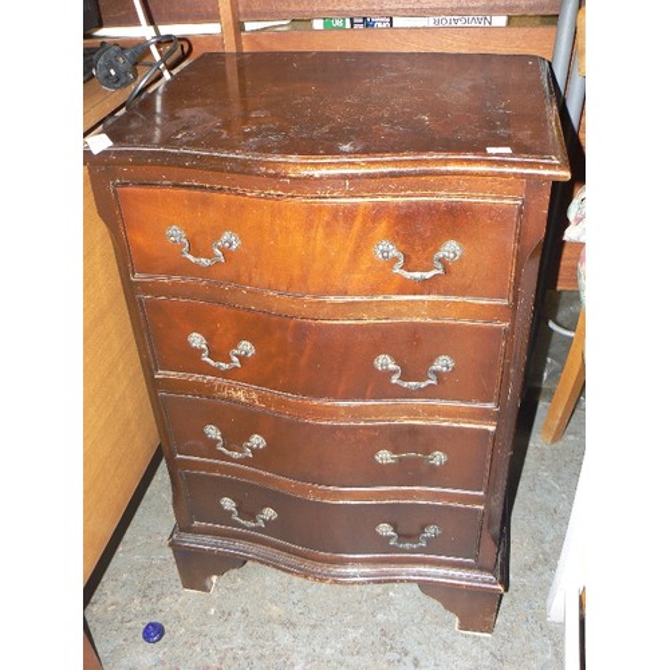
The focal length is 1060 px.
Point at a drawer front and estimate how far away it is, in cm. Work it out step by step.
Pixel: (322, 243)
Edge pixels: (129, 231), (511, 255)
Size in pixels = √((511 - 129)² + (255 - 231)²) = 383 px
Actual size ≈ 40.0 cm
Depth = focal length × actual size / size in pixels = 1060 × 40.0 / 383 = 110.7 cm
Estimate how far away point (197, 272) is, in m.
1.156
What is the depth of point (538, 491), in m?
1.634
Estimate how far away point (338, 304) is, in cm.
113.7
